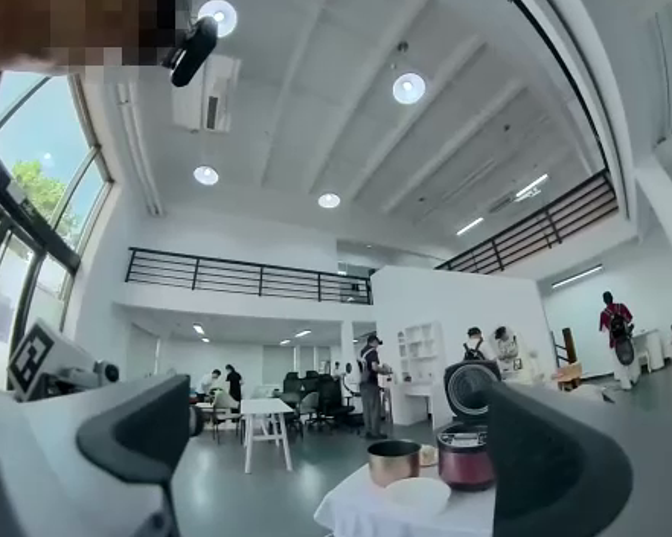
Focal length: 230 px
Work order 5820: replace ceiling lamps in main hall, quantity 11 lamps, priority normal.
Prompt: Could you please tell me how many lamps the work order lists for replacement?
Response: 11 lamps

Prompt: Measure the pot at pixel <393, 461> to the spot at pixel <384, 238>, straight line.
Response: ~7.41 metres.

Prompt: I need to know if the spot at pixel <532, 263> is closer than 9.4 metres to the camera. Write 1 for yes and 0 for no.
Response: 1

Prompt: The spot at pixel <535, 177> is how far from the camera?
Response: ~5.86 metres.

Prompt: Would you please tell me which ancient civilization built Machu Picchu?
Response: Machu Picchu was built by the Inca civilization.

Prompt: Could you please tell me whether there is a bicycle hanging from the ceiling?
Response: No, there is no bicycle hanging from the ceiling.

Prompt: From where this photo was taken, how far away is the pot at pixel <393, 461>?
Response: ~0.69 metres.

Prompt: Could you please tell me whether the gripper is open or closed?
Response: The gripper is open, with its two dark jaws set wide apart.

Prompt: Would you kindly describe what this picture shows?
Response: It shows a bright, high-ceilinged white room with an upper railing, several people standing around, and a small table holding a rice cooker, a metal pot and a white dish, seen between two dark gripper jaws.

